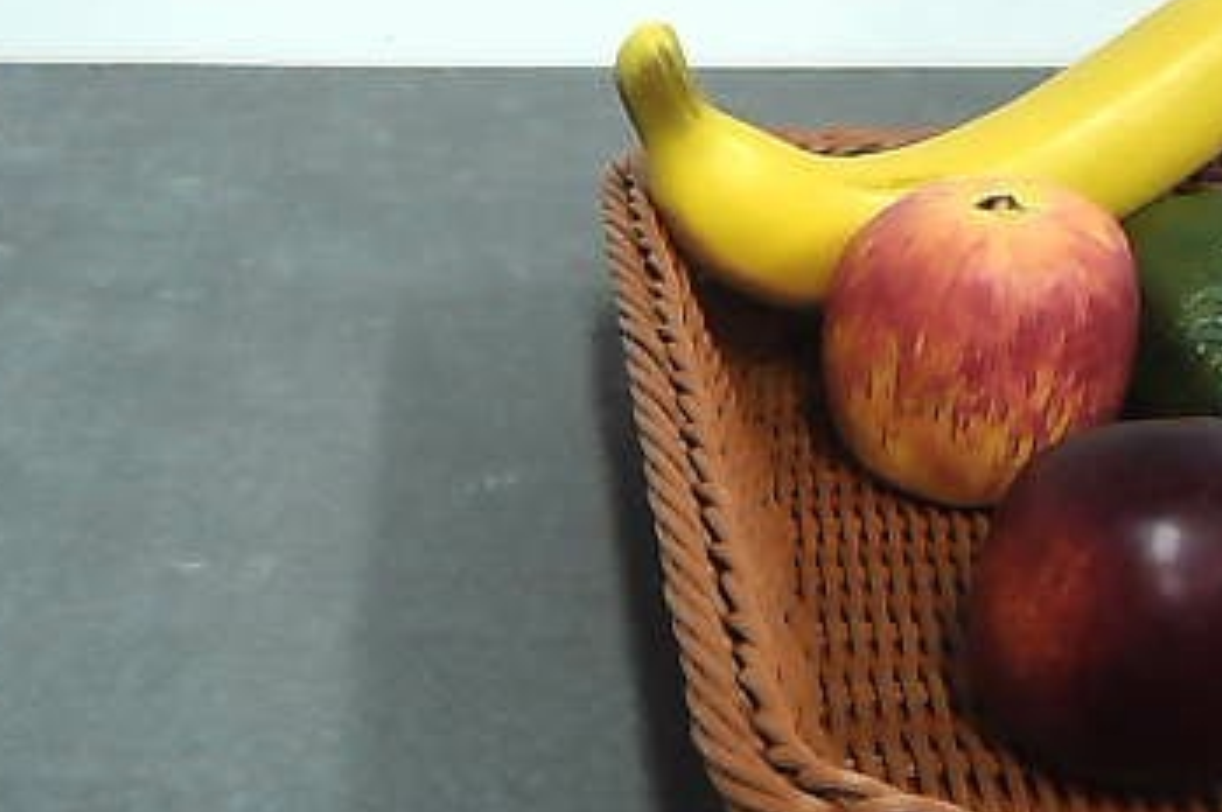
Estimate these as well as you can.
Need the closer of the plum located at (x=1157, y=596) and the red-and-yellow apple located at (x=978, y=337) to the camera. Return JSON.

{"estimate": "plum"}

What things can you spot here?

Woven basket, banana, apple, dark round fruit, green item, grey surface

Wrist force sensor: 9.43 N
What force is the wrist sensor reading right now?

The wrist force sensor reads 9.43 N.

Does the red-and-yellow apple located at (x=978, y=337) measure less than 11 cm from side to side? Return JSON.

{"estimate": true}

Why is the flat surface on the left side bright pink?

It isn't pink; that surface is grey.

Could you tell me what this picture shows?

A brown woven basket holding a banana, a red-and-yellow apple, a dark reddish-purple round fruit and something green sits on a grey surface.

